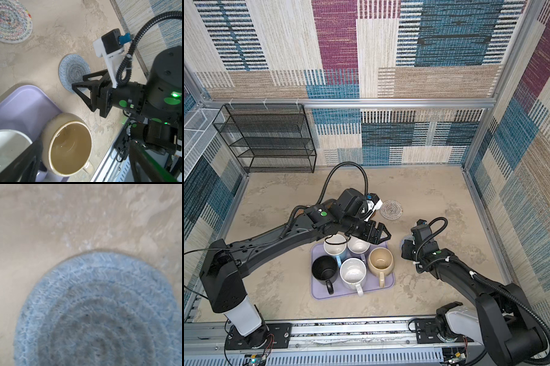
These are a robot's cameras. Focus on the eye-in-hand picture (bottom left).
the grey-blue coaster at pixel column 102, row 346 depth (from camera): 11.1 centimeters
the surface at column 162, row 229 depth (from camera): 12.3 centimeters
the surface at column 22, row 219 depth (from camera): 13.2 centimeters
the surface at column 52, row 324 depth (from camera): 11.6 centimeters
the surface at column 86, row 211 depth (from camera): 12.9 centimeters
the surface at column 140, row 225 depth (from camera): 12.5 centimeters
